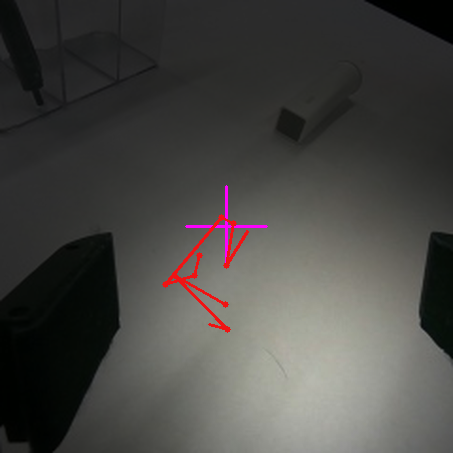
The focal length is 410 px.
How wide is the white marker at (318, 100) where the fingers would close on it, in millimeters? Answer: 24 millimetres
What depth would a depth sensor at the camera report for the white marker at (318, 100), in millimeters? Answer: 261 millimetres
